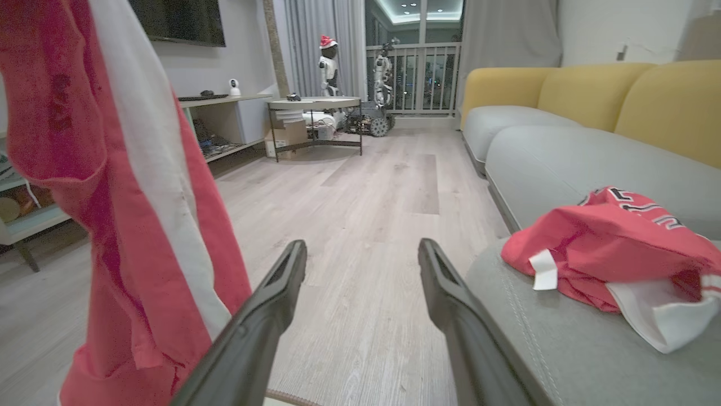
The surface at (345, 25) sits 3.5 meters from the camera.
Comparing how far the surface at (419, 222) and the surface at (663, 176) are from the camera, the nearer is the surface at (663, 176).
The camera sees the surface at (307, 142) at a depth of 2.5 meters.
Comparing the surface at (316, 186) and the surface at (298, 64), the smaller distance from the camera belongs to the surface at (316, 186).
